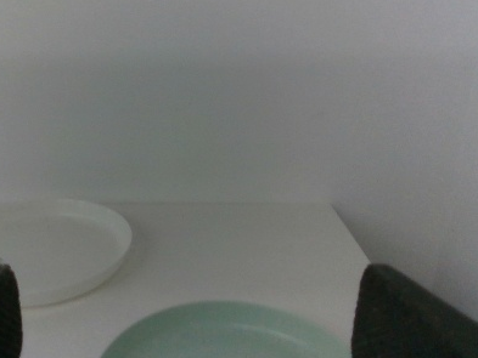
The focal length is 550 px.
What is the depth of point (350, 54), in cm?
61.3
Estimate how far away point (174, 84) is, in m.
0.624
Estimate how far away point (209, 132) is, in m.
0.645
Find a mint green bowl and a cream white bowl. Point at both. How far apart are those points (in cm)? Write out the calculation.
Mint green bowl: pixel (220, 341), depth: about 42.3 cm
Cream white bowl: pixel (31, 249), depth: about 54.1 cm
Difference in the image plane: about 18.0 cm
Depth difference = 54.1 - 42.3 = 11.8 cm
Total distance = sqrt(difference in the image plane^2 + depth difference^2) = sqrt(18.0^2 + 11.8^2) = 21.5 cm
